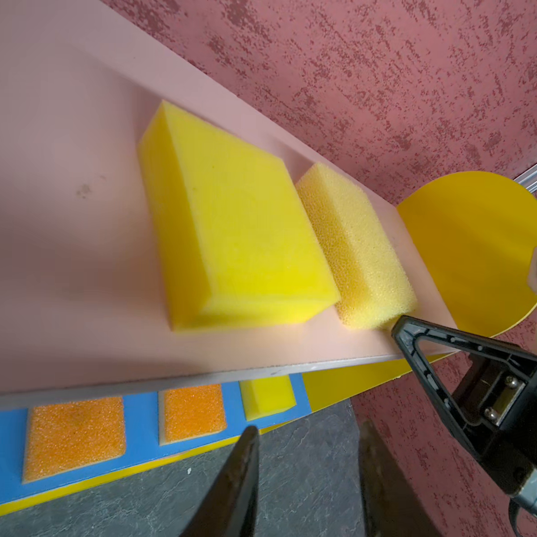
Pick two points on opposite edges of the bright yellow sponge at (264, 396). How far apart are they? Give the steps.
True size ≈ 7.4 cm
Edges: (242, 401), (293, 391)
Size in pixels = sqrt((293 - 242)^2 + (401 - 391)^2) = 52 px
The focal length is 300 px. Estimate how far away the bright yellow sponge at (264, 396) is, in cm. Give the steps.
Distance = focal length * true size / size in pixels = 300 * 7.4 / 52 = 42.7 cm
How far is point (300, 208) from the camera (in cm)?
16.0
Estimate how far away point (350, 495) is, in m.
0.64
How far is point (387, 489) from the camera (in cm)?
6.7
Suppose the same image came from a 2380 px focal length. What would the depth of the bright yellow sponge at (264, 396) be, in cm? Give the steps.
Distance = focal length * true size / size in pixels = 2380 * 7.4 / 52 = 338.7 cm
